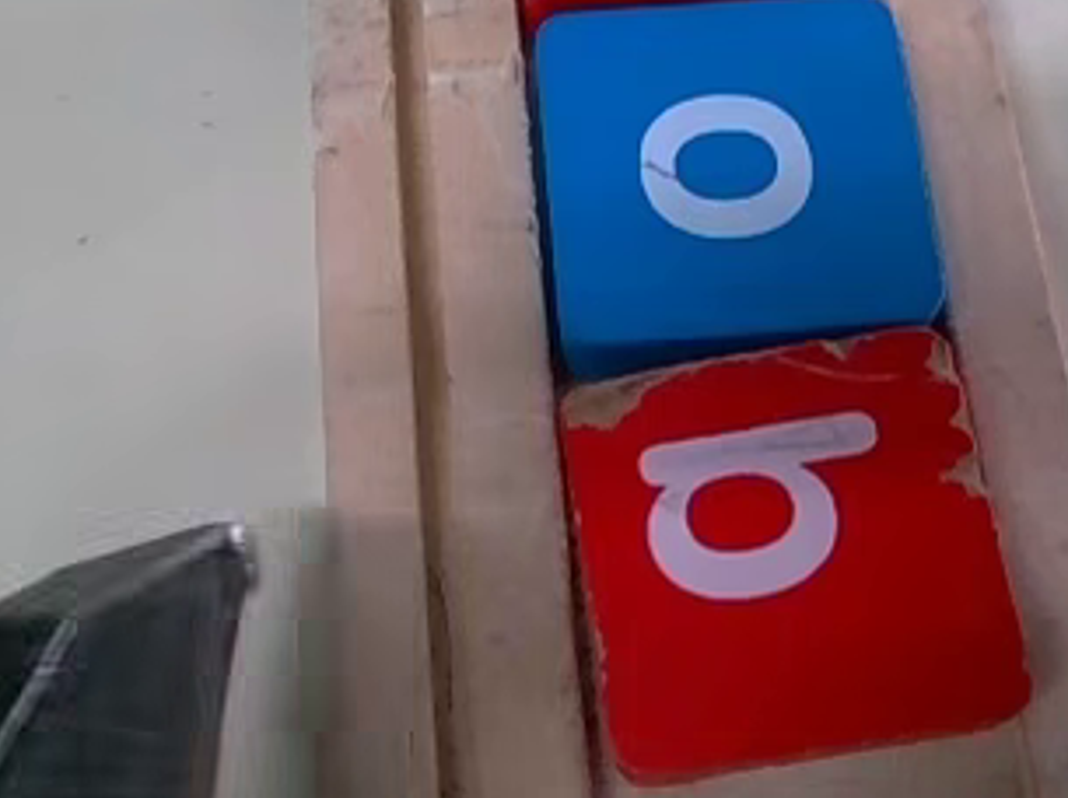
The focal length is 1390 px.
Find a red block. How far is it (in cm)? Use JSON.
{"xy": [796, 593], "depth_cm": 9.9}
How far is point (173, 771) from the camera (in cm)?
8.1
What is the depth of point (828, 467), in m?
0.102
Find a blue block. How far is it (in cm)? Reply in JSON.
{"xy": [733, 162], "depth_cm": 11.2}
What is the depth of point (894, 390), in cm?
10.4
